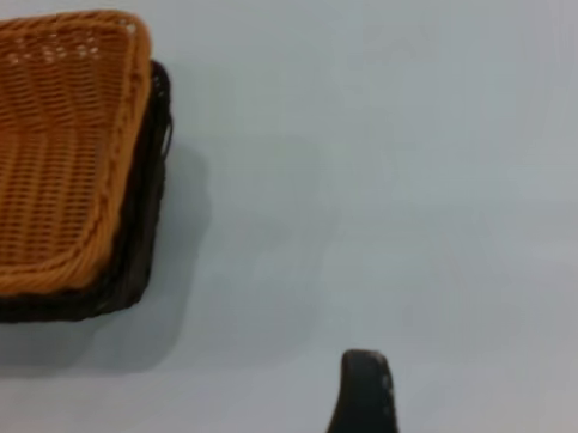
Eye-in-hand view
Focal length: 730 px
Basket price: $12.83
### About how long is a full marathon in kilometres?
A full marathon is about 42.2 kilometres long.

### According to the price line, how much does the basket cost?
It costs $12.83.

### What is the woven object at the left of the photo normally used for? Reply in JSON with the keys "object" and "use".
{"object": "basket", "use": "holding or carrying items"}

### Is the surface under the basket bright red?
No, the surface is a pale whitish grey.

### Between the spot at (499, 12) and the spot at (262, 270), which is nearer the lens? Tell me briefly.
The spot at (262, 270) sits closer.

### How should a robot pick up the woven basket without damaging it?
Grip it gently by its rim and lift it slowly, without crushing the weave.

